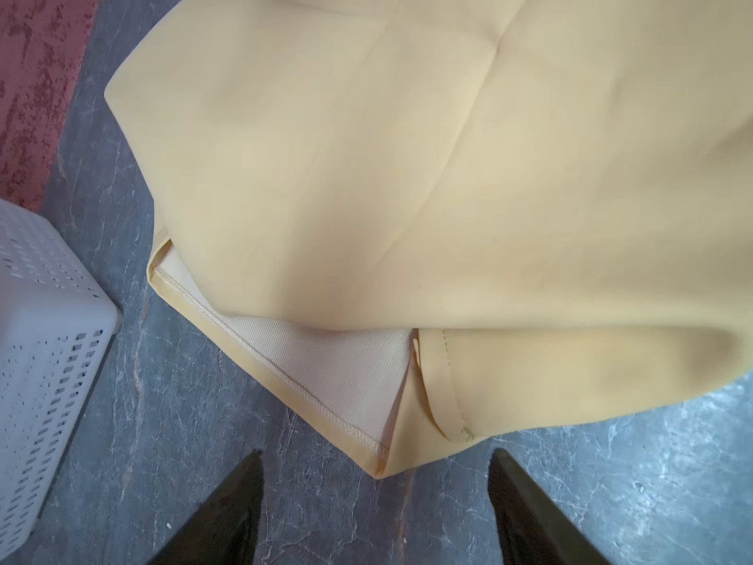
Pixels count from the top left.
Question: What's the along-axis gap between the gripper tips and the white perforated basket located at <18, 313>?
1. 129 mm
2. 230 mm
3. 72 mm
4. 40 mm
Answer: 1

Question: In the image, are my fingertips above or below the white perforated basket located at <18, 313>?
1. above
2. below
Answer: 2

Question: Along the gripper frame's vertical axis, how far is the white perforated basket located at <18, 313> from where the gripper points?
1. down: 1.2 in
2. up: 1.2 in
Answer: 1

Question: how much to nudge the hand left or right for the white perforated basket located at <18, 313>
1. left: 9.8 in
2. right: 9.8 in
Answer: 1

